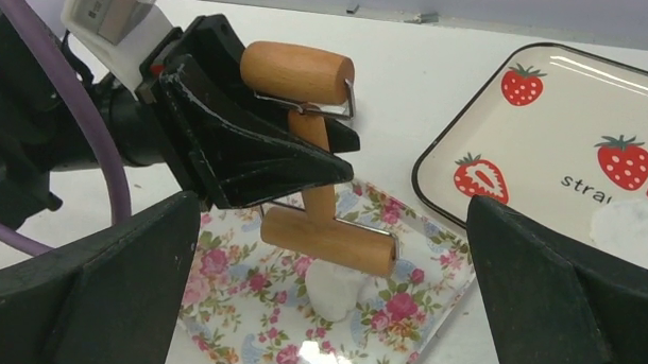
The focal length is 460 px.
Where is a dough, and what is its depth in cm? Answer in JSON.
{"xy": [333, 288], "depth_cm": 41.5}
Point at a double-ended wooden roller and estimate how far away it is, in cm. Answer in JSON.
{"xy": [304, 75], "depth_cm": 24.7}
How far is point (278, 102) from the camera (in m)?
0.273
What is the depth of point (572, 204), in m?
0.420
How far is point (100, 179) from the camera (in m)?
0.573
